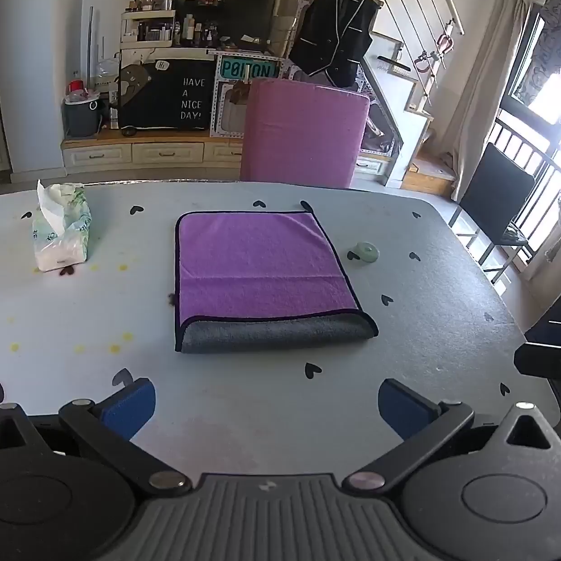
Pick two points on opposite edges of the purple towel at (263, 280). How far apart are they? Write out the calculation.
True size ≈ 29.8 cm
Endpoints: (176, 282), (347, 279)
Size in pixels = √((347 − 176)² + (282 − 279)²) = 171 px
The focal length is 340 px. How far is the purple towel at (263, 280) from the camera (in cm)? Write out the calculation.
Distance from the camera = focal length × true size / size in pixels = 340 × 29.8 / 171 = 59.3 cm
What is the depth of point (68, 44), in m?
1.45
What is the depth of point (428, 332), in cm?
55.6
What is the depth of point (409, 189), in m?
2.65
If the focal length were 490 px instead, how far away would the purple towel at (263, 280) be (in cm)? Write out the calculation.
Distance from the camera = focal length × true size / size in pixels = 490 × 29.8 / 171 = 85.4 cm
